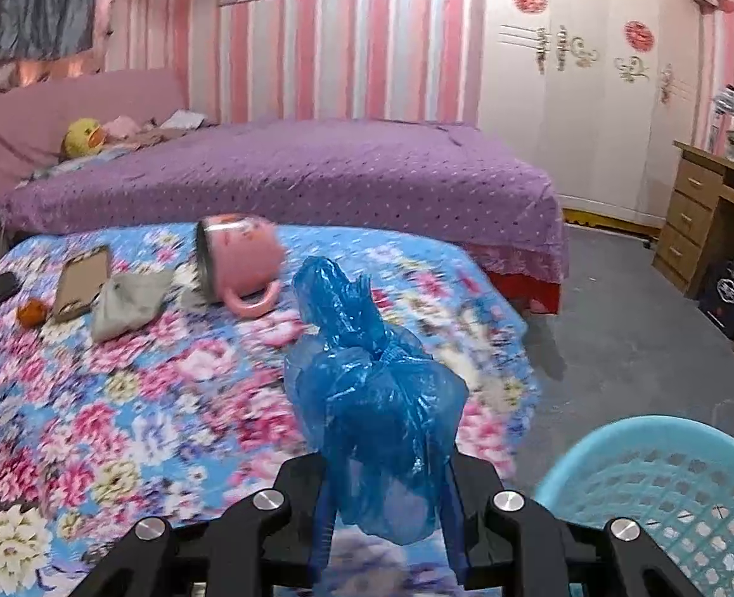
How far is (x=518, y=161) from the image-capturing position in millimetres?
1115

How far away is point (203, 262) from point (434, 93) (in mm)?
2738

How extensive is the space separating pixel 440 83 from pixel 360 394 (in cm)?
297.0

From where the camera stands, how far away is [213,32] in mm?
2403

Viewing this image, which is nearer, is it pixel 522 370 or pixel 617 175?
pixel 522 370

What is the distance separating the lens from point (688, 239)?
149.7cm

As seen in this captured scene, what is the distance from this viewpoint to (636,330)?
1.227 metres

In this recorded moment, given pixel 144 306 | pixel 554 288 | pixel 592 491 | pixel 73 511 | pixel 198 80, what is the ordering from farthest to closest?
1. pixel 198 80
2. pixel 554 288
3. pixel 144 306
4. pixel 592 491
5. pixel 73 511

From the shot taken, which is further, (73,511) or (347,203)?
(347,203)

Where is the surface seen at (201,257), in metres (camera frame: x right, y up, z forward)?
(-0.160, 0.042, 0.356)

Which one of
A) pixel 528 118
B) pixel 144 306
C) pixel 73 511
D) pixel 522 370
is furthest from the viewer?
pixel 528 118

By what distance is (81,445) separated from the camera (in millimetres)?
191

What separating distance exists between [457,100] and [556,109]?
0.831 m

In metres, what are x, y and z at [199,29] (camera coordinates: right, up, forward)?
(-1.349, 2.181, 2.384)

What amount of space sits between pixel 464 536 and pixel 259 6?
331.2 cm

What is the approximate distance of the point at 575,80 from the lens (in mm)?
1862

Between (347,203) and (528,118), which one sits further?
(528,118)

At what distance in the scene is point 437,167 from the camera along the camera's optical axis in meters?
0.972

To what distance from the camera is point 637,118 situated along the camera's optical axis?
188.1 cm

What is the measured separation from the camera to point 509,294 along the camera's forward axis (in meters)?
1.061

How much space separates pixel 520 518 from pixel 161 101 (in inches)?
125.77

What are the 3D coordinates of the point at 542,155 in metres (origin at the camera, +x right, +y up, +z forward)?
(1.060, 0.897, 2.129)

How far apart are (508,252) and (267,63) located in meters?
2.555
